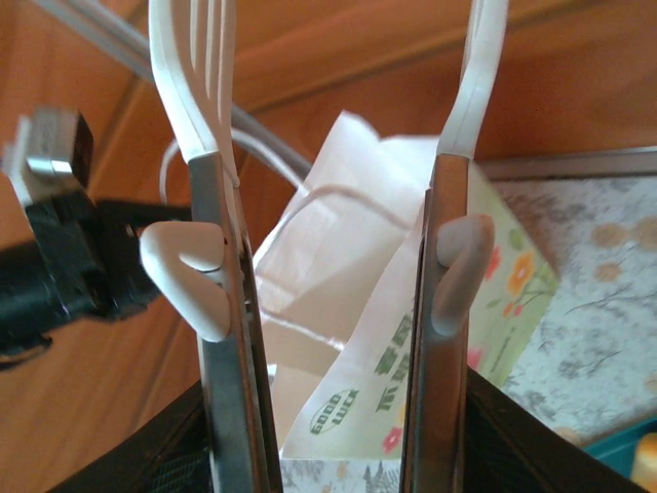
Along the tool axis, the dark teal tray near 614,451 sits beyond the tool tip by 0.146 m.
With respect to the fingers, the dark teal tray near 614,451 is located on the right.
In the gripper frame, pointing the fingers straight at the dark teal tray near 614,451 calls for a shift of 0.232 m to the right and 0.223 m down.
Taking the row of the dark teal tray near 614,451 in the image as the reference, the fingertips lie above it.
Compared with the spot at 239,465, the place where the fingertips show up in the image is higher.
